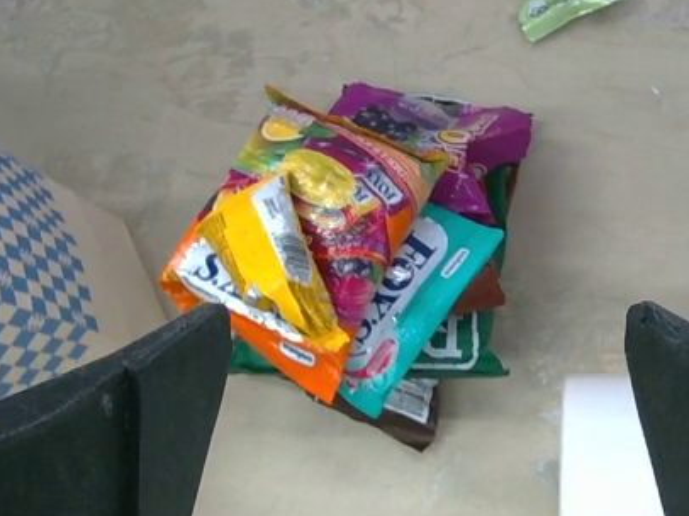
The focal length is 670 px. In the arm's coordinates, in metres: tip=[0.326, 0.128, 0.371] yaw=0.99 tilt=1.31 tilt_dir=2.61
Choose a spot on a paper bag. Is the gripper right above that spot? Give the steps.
Paper bag: at (11, 280)
Where the gripper would land: (528, 466)
Offset right in the picture: about -0.281 m
Offset up in the picture: about 0.092 m
Picture right, in the arm's axes = (cos(yaw), sin(yaw)) = (cos(0.99), sin(0.99)) = (0.549, 0.836)
Picture up, in the arm's axes = (-sin(yaw), cos(yaw)) = (-0.836, 0.549)
Move = offset right * picture right + offset up * picture up = -0.281 * (0.549, 0.836) + 0.092 * (-0.836, 0.549) = (-0.231, -0.184) m
Goal = tip + move = (0.326, 0.128) + (-0.231, -0.184) = (0.095, -0.056) m
Distance to move = sqrt((-0.231)^2 + (-0.184)^2) = 0.295 m
Lined up (within 0.02 m)? 0.295 >= 0.02, so no
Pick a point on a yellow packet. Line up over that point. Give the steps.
Yellow packet: at (253, 224)
Where the gripper would land: (528, 466)
Offset right in the picture: about -0.128 m
Offset up in the picture: about 0.111 m
Picture right, in the arm's axes = (cos(yaw), sin(yaw)) = (cos(0.99), sin(0.99)) = (0.549, 0.836)
Picture up, in the arm's axes = (-sin(yaw), cos(yaw)) = (-0.836, 0.549)
Move = offset right * picture right + offset up * picture up = -0.128 * (0.549, 0.836) + 0.111 * (-0.836, 0.549) = (-0.163, -0.046) m
Goal = tip + move = (0.326, 0.128) + (-0.163, -0.046) = (0.163, 0.082) m
Distance to move = sqrt((-0.163)^2 + (-0.046)^2) = 0.169 m
Already lined up (within 0.02 m)? 0.169 >= 0.02, so no
